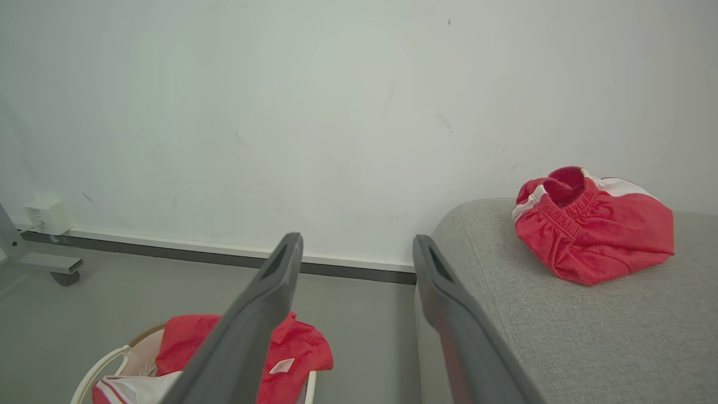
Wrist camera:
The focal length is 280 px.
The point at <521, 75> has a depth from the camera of 20.1 in.
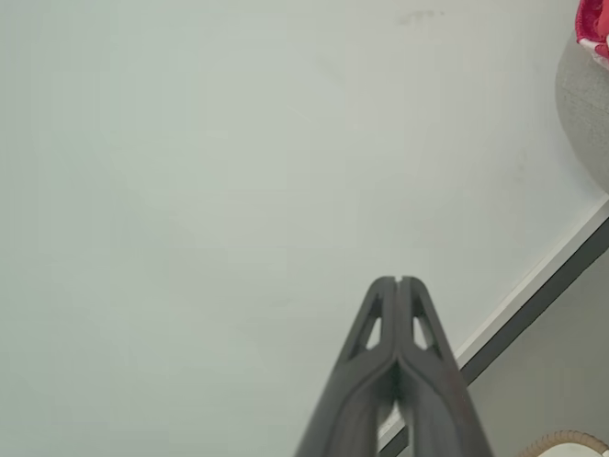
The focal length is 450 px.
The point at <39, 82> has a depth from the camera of 22.7 in.
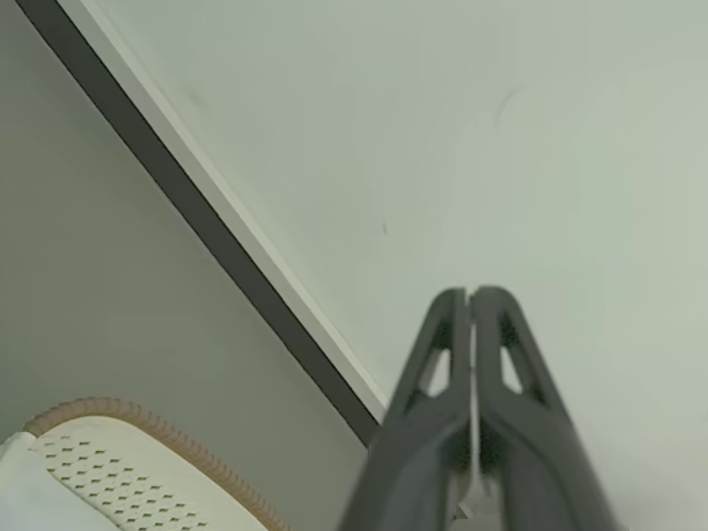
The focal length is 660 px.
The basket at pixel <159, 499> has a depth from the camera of 20.0 in.
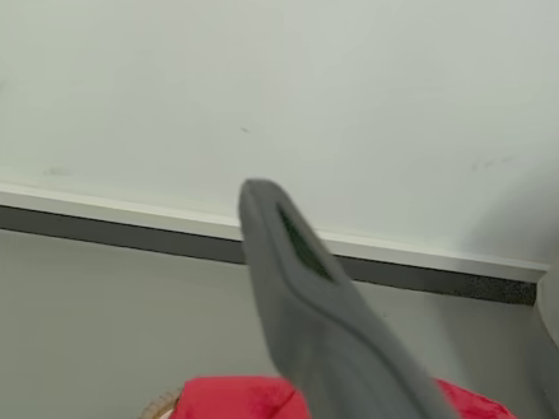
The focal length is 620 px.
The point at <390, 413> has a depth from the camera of 2.8 in.
